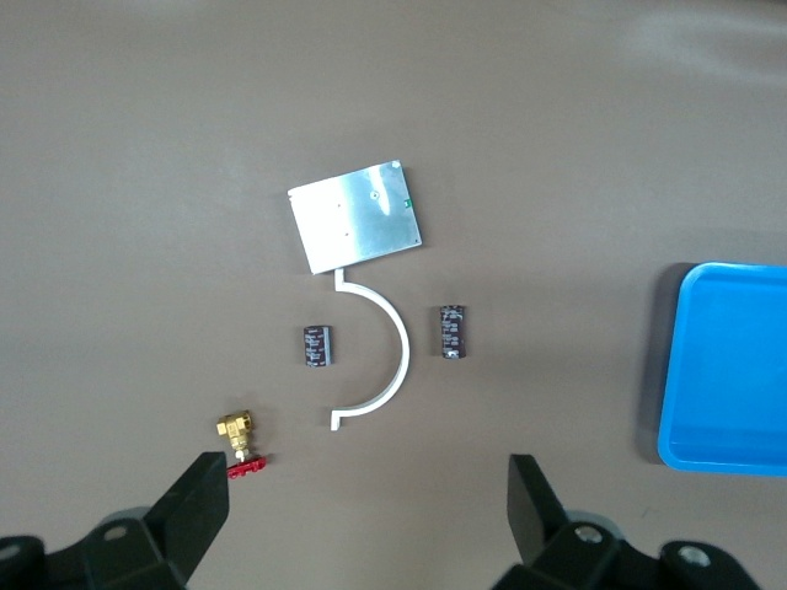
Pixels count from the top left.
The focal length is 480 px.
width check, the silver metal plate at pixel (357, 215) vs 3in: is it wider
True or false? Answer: true
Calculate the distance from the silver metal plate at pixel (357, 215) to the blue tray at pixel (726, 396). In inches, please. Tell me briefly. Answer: It comes to 20.7in.
